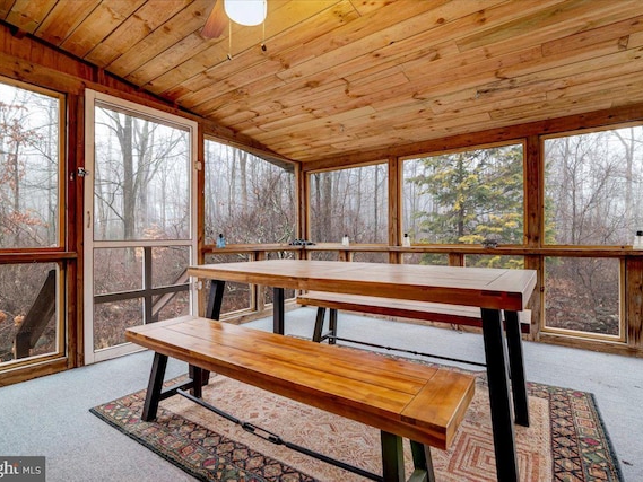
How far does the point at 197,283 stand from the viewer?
3.56 metres

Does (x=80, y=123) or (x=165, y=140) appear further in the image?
(x=165, y=140)

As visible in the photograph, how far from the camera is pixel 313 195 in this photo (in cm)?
513

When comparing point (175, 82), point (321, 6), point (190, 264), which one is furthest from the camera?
point (190, 264)

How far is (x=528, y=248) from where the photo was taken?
3397 mm

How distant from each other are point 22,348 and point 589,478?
3700 mm

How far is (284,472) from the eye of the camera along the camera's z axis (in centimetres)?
152

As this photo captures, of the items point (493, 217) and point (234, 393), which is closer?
point (234, 393)

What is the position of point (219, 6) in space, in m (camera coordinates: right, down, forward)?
(-0.51, -1.18, 1.65)

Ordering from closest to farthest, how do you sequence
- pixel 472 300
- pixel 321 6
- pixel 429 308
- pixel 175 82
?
1. pixel 472 300
2. pixel 321 6
3. pixel 429 308
4. pixel 175 82

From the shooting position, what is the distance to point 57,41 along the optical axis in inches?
100

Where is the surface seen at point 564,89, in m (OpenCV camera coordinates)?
(2.05, -1.27, 2.70)

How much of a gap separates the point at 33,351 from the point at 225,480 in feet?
7.20

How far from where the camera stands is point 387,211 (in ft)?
14.6

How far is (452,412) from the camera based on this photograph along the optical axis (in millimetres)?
1029

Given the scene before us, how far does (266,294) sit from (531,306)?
10.5ft

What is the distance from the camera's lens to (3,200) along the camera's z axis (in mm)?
2456

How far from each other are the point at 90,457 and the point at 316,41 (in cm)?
278

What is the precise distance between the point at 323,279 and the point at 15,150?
2.62 m

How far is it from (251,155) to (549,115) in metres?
3.41

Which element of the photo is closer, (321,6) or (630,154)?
(321,6)

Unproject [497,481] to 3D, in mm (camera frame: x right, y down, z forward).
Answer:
(749, 1022, 1370)

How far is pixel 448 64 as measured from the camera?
2.46 m
